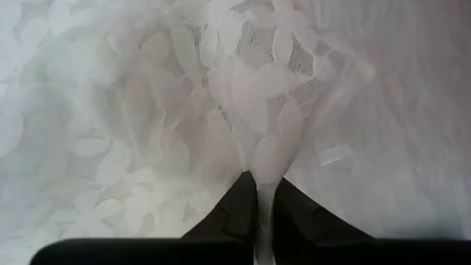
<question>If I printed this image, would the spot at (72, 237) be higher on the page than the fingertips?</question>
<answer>no</answer>
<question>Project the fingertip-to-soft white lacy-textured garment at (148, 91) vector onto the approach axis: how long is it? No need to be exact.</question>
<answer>approx. 47mm</answer>
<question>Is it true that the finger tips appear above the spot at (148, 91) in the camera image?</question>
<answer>no</answer>
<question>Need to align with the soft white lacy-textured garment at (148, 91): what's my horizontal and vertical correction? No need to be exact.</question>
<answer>57mm left, then 29mm up</answer>
